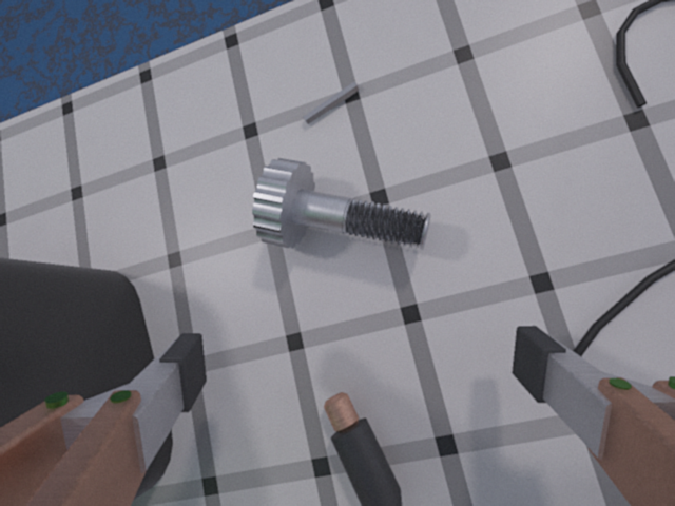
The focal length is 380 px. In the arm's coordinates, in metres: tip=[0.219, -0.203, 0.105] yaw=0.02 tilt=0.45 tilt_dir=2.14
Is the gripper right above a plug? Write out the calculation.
Plug: pixel (362, 454)
Going straight down, the gripper lands at: (375, 342)
Error right in the image: about -0.004 m
Error up in the image: about -0.042 m
Image right, in the arm's axes = (cos(yaw), sin(yaw)) = (cos(0.02), sin(0.02)) = (1.000, 0.020)
Image up, in the arm's axes = (-sin(yaw), cos(yaw)) = (-0.020, 1.000)
Move = error right * image right + error up * image up = -0.004 * (1.000, 0.020) + (-0.042) * (-0.020, 1.000) = (-0.003, -0.042) m
New position = tip + move = (0.219, -0.203) + (-0.003, -0.042) = (0.216, -0.245) m
Distance to move = sqrt((-0.003)^2 + (-0.042)^2) = 0.042 m
Lined up (within 0.02 m)? 0.042 >= 0.02, so no
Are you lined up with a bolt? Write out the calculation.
Bolt: pixel (324, 211)
Going straight down, the gripper lands at: (375, 342)
Error right in the image: about -0.016 m
Error up in the image: about 0.055 m
Image right, in the arm's axes = (cos(yaw), sin(yaw)) = (cos(0.02), sin(0.02)) = (1.000, 0.020)
Image up, in the arm's axes = (-sin(yaw), cos(yaw)) = (-0.020, 1.000)
Move = error right * image right + error up * image up = -0.016 * (1.000, 0.020) + 0.055 * (-0.020, 1.000) = (-0.017, 0.055) m
New position = tip + move = (0.219, -0.203) + (-0.017, 0.055) = (0.202, -0.148) m
Distance to move = sqrt((-0.017)^2 + 0.055^2) = 0.058 m
Lined up (within 0.02 m)? 0.058 >= 0.02, so no
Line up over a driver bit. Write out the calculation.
Driver bit: pixel (331, 102)
Going straight down, the gripper lands at: (375, 342)
Error right in the image: about -0.017 m
Error up in the image: about 0.115 m
Image right, in the arm's axes = (cos(yaw), sin(yaw)) = (cos(0.02), sin(0.02)) = (1.000, 0.020)
Image up, in the arm's axes = (-sin(yaw), cos(yaw)) = (-0.020, 1.000)
Move = error right * image right + error up * image up = -0.017 * (1.000, 0.020) + 0.115 * (-0.020, 1.000) = (-0.019, 0.115) m
New position = tip + move = (0.219, -0.203) + (-0.019, 0.115) = (0.200, -0.088) m
Distance to move = sqrt((-0.019)^2 + 0.115^2) = 0.117 m
Lined up before the move (within 0.02 m)? 0.117 >= 0.02, so no
